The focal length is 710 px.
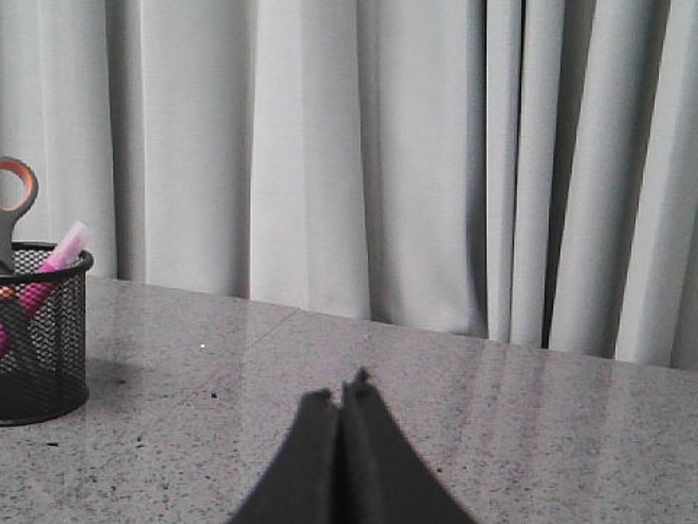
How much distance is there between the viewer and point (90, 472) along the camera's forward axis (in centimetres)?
39.9

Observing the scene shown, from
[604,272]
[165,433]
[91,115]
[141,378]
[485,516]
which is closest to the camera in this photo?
[485,516]

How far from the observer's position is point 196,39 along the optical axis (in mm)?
695

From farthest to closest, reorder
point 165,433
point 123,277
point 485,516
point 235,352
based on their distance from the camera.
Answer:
1. point 123,277
2. point 235,352
3. point 165,433
4. point 485,516

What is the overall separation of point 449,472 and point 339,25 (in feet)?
1.361

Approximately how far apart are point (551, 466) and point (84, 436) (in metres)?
0.289

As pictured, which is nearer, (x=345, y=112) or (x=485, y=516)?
(x=485, y=516)

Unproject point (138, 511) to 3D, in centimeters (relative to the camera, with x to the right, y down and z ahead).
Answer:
(-10.8, 12.8, 36.8)

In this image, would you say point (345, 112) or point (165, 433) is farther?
point (345, 112)

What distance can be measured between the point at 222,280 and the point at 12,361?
331 millimetres

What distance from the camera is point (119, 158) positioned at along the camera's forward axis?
2.523ft

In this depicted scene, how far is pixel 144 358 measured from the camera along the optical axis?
1.864 feet

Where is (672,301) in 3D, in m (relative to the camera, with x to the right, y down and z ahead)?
(0.288, 0.035, 0.639)

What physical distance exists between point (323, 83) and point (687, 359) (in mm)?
423

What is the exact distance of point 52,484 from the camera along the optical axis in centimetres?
38.6

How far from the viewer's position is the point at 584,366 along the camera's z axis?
616 millimetres

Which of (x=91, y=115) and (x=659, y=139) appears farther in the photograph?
(x=91, y=115)

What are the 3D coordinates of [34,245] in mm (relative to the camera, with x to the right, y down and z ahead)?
(-222, -12, 501)

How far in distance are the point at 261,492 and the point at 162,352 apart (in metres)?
0.525

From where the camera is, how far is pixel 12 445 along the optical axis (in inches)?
16.62

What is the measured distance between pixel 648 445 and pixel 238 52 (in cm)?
51.1

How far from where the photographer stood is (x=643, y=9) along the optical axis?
589 mm

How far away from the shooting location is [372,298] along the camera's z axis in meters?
0.734
